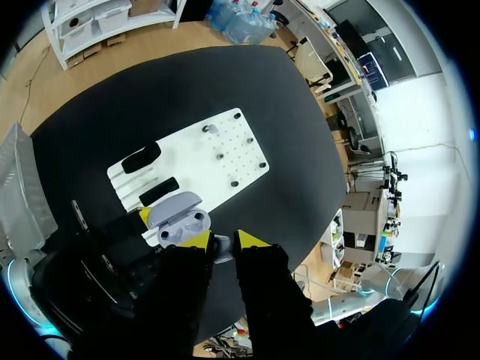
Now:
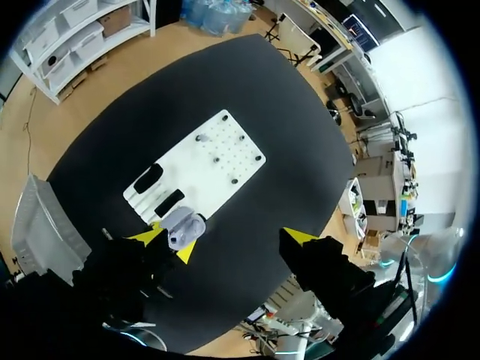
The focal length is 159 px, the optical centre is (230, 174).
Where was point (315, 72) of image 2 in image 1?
[320, 100]
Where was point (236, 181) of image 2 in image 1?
[236, 184]
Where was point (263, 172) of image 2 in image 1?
[264, 181]
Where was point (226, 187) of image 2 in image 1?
[225, 188]
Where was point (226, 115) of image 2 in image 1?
[239, 114]
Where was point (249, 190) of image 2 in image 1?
[246, 197]
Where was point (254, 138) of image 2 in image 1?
[262, 144]
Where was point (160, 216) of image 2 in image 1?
[146, 204]
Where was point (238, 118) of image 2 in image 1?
[250, 120]
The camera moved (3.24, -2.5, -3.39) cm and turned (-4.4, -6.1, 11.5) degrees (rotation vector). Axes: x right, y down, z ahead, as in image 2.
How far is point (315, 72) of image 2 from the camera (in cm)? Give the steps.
Same point in image 1: (320, 100)
Lens distortion: too large to triangulate
Estimated depth ≈ 164.7 cm
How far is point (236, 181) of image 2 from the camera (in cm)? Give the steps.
Same point in image 1: (236, 184)
Lens distortion: small
Corrected for the turn = (236, 184) rotated by (4.4, 6.1, -11.5) degrees = (254, 169)
Parallax in x = 254 - 236 = 18 px
Pixels from centre = 254 - 230 = 24 px
Depth = (focal length × move right - pixels from centre × move ahead) / parallax = (159 × 3.24 - 24 × (-3.39)) / 18 = (515.16 - (-81.36)) / 18 = 596.52 / 18 = 33.1 cm
